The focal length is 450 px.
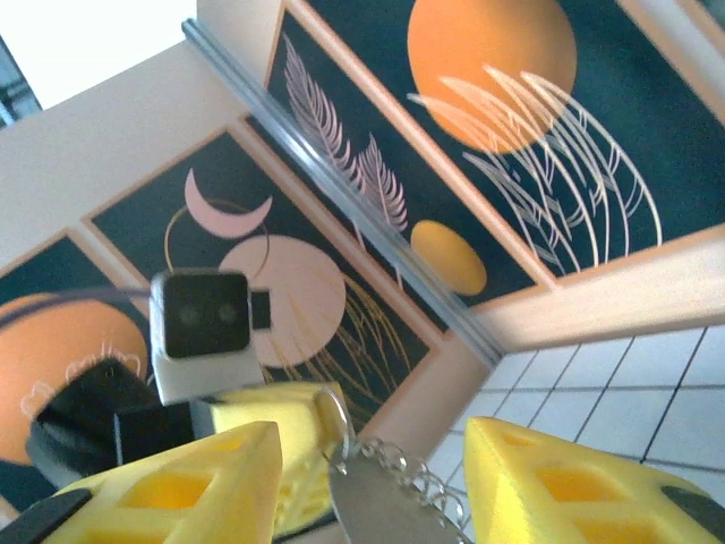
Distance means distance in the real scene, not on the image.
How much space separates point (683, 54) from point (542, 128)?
163mm

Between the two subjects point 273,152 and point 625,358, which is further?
point 273,152

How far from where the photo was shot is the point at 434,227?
831 mm

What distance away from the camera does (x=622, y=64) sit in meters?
0.44

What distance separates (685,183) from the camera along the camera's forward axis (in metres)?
0.47

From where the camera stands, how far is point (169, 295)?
0.20m

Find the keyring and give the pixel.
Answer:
[391,503]

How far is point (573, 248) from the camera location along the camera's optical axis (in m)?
0.64

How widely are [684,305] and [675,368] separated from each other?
98mm

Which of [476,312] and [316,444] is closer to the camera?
[316,444]

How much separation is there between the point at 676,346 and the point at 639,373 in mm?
55

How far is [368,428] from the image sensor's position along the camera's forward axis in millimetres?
843

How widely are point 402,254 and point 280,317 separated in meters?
0.28

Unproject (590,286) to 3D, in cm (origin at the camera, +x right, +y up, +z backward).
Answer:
(34.1, -1.4, -66.3)

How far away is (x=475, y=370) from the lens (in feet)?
3.08

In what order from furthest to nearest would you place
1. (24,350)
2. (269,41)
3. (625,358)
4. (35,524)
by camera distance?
(269,41) > (24,350) > (625,358) > (35,524)

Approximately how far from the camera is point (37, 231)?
74.1cm

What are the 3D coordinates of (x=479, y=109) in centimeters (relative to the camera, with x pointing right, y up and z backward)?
(15.6, 22.2, -59.1)
